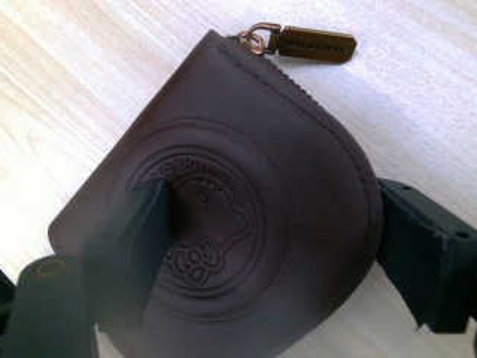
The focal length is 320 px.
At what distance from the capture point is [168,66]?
4.89 inches

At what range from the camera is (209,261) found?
0.101 m

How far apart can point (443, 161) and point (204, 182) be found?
0.247 ft

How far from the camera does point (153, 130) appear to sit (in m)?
0.105

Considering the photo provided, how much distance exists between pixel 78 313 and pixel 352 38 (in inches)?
4.06

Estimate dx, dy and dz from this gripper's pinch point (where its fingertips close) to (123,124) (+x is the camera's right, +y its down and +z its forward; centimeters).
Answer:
(-5.7, -3.1, 2.2)

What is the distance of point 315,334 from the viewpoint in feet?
0.405

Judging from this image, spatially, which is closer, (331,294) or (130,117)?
(331,294)

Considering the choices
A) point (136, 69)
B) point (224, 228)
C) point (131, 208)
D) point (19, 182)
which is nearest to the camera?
point (131, 208)

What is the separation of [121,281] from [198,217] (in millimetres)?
29

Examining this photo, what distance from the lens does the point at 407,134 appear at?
4.08 inches

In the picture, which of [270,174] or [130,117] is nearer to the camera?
[270,174]

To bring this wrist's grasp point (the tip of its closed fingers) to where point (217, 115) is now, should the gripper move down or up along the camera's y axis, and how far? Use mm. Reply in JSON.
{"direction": "up", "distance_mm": 27}

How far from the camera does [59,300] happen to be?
5.6 centimetres

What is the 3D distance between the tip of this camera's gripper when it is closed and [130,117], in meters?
0.066

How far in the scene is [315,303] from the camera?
0.307 ft

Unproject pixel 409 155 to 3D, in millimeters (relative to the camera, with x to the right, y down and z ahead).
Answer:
(55, -7, 105)

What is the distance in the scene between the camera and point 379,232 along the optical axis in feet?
0.252

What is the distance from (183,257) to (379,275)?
0.069m

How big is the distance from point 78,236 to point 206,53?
7.2cm

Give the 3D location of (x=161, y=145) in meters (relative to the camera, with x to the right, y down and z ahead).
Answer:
(-0.024, -0.011, 0.102)

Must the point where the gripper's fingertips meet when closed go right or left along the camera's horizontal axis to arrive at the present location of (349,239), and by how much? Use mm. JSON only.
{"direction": "right", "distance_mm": 22}

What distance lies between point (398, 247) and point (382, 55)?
61 millimetres

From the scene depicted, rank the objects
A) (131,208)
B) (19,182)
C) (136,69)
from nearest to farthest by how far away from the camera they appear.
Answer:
1. (131,208)
2. (136,69)
3. (19,182)

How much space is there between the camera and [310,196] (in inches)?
3.54

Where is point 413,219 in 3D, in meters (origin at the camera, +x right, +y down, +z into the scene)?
(0.039, 0.009, 0.072)

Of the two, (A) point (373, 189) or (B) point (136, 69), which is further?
(B) point (136, 69)
